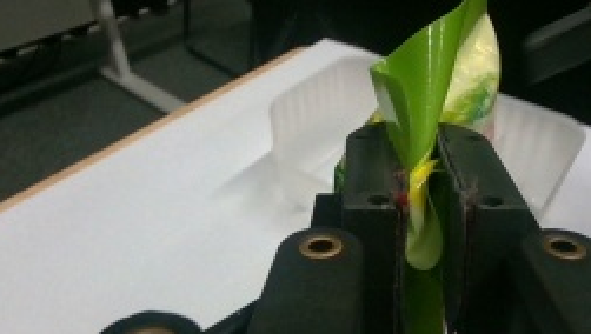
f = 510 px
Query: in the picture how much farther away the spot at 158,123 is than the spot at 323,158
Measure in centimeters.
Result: 9.6cm
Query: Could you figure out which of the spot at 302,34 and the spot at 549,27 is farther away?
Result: the spot at 302,34
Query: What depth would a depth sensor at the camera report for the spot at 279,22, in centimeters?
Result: 166.7cm
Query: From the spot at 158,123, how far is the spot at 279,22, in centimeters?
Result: 114.3cm
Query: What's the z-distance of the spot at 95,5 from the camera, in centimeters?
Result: 181.2cm
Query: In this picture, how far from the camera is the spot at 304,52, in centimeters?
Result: 71.0cm
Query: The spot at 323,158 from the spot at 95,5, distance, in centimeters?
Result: 157.0cm
